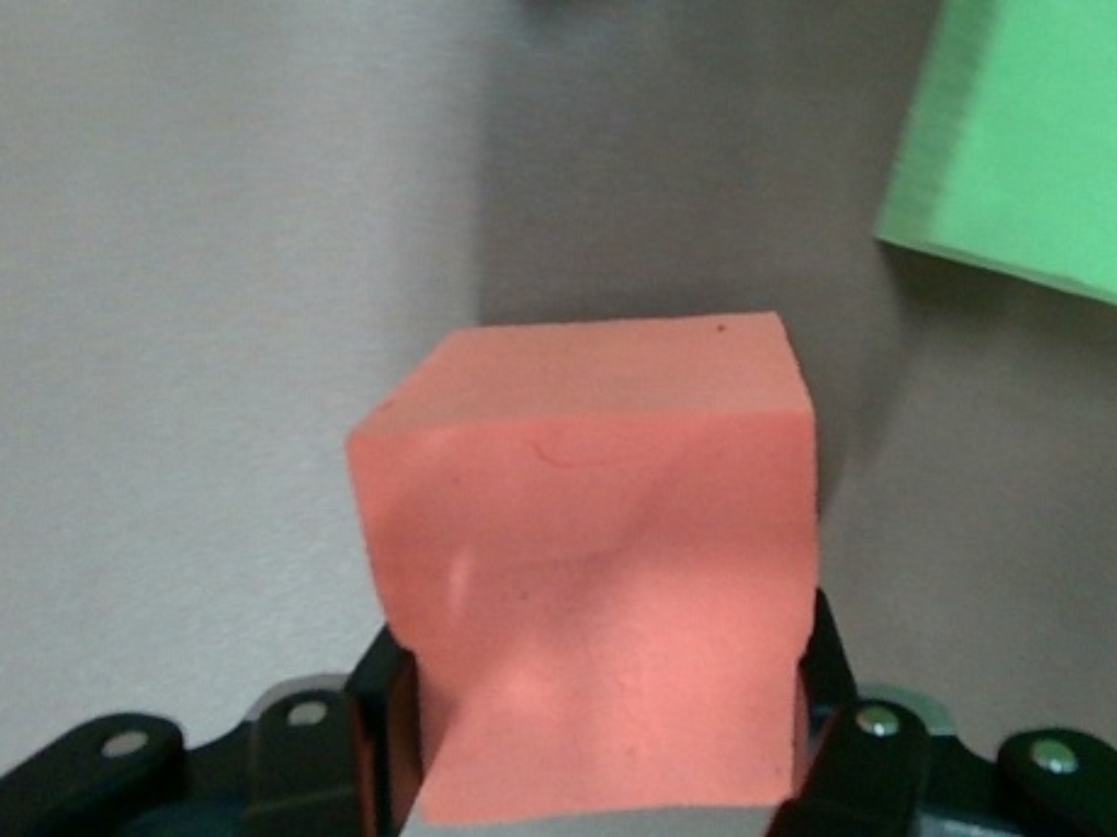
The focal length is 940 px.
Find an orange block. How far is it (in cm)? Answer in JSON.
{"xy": [588, 508], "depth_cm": 12.1}
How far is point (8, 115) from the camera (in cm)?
17.7
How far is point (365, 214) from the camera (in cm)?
18.3
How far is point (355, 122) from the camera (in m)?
0.180
